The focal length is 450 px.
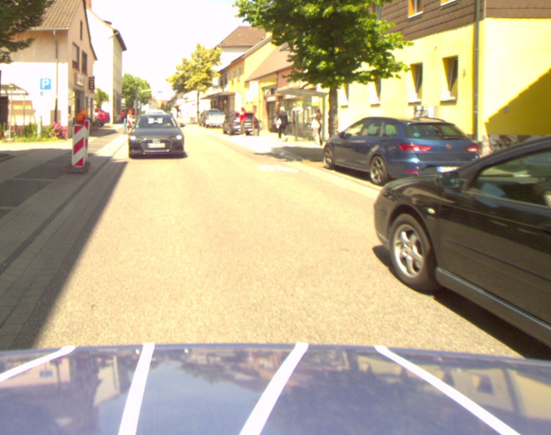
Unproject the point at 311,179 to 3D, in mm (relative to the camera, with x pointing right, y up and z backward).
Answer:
(808, 1008, -12446)

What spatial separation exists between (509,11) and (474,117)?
2.94 metres

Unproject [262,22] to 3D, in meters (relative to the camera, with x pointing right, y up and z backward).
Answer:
(-0.35, 5.66, -12.91)

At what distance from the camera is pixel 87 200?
7979mm

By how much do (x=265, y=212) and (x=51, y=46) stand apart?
57.6 ft

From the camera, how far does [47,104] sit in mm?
19618

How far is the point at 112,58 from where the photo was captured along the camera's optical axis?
4269cm

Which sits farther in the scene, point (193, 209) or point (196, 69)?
point (196, 69)

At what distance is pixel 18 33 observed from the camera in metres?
9.94

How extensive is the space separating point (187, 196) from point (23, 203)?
3.08 m

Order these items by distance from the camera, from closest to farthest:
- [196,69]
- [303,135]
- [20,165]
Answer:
[20,165]
[303,135]
[196,69]

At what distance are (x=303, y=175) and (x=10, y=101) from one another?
1545 centimetres

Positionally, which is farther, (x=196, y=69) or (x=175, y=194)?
(x=196, y=69)

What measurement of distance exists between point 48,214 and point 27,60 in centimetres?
1672

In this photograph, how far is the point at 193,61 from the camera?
2123 inches

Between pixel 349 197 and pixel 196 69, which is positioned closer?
pixel 349 197

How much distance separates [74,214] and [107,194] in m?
1.65

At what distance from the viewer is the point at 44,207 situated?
7.11 metres

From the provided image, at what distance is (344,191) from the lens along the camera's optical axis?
10.9 m

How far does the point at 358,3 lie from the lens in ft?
38.0

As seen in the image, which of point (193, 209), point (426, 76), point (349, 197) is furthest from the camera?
point (426, 76)

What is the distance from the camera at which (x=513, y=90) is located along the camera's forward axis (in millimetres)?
13927

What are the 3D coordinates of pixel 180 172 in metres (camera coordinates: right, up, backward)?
(-2.57, 1.14, -12.05)
